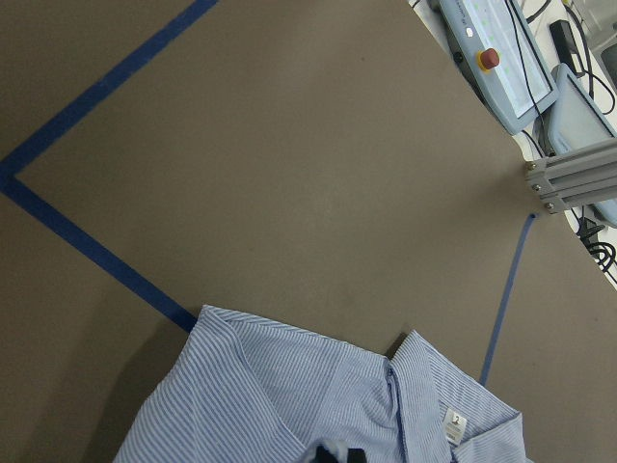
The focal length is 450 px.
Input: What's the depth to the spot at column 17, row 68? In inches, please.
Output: ~9.6 in.
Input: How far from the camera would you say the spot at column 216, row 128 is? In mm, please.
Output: ~310 mm.
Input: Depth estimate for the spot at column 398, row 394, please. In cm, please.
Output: ~35.7 cm.
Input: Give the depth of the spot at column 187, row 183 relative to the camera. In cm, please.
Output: ~29.0 cm.
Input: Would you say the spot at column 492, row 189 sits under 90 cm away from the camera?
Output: Yep.
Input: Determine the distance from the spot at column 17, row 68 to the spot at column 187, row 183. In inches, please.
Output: ~4.3 in.
